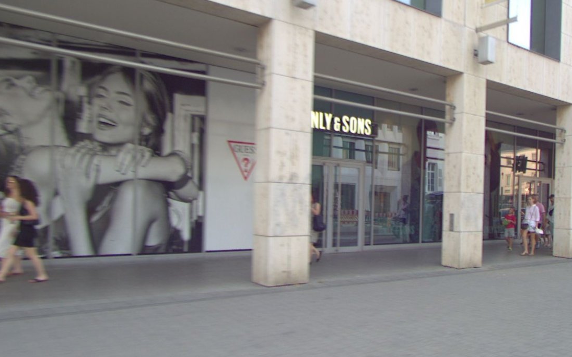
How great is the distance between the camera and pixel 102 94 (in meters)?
10.3

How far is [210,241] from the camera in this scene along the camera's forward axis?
11.5 meters

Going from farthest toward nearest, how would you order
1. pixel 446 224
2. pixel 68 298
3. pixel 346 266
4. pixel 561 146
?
pixel 561 146 → pixel 446 224 → pixel 346 266 → pixel 68 298

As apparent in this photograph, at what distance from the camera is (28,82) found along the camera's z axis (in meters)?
9.63

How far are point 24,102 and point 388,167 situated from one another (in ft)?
121

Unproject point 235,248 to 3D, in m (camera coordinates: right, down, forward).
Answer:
(-1.14, 1.53, 11.82)

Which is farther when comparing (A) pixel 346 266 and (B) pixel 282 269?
(A) pixel 346 266

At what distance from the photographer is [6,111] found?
30.9ft

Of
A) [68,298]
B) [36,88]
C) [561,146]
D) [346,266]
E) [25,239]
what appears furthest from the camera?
[561,146]

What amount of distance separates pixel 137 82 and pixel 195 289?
15.5 ft

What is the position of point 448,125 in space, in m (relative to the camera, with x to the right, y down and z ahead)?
(3.71, -1.16, 11.65)

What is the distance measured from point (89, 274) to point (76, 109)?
305 cm

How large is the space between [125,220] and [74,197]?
40.2 inches

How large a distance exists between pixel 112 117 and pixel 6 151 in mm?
1912

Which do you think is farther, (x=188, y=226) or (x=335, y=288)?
(x=188, y=226)

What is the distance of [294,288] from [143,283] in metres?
2.37

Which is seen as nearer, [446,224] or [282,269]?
[282,269]

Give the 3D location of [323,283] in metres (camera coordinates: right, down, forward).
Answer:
(0.64, 1.72, 8.72)

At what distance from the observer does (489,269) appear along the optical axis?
11.0 meters

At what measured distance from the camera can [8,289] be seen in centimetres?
761

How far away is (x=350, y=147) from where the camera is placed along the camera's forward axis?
58.0ft

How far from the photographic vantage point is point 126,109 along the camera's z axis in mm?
10567

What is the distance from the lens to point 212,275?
9161mm
